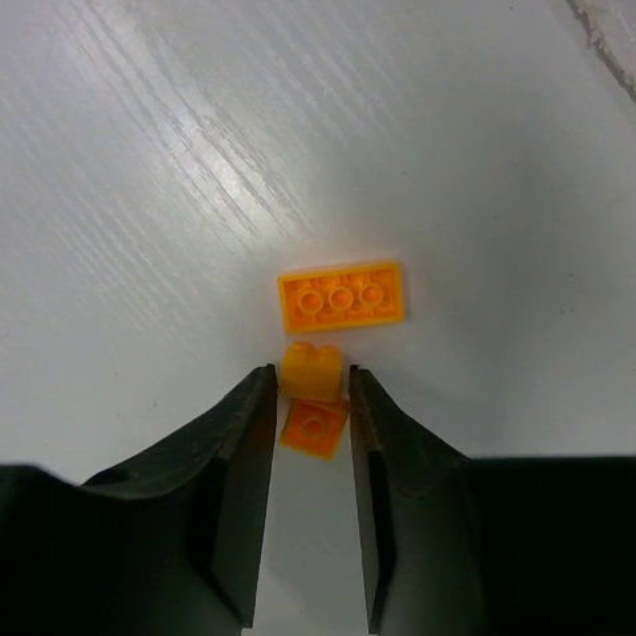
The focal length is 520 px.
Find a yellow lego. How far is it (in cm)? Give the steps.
Location: (363, 294)
Edges: (281, 305), (401, 290)
Size in the image = sqrt((401 - 281)^2 + (305 - 290)^2) = 121 px
Real size: about 3.2 cm
Depth = focal length * real size / size in the image = 520 * 3.2 / 121 = 13.8 cm
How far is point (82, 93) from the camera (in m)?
0.134
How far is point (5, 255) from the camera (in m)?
0.144
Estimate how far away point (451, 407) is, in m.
0.152
